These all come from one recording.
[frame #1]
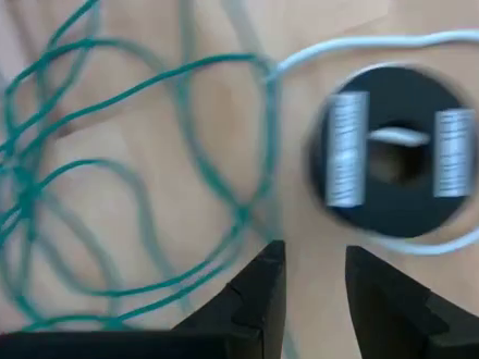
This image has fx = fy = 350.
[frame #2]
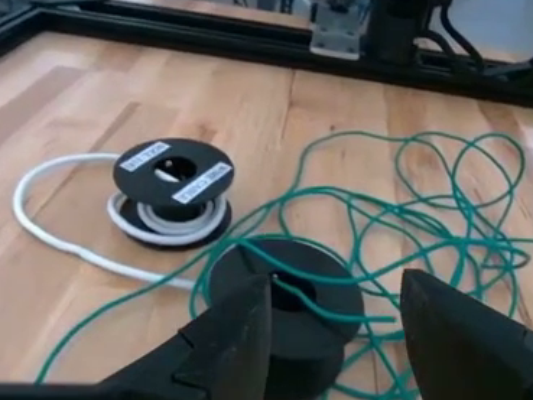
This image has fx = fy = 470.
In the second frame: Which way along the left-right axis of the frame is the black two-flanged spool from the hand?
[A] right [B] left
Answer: B
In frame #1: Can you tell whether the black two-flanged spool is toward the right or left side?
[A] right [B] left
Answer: A
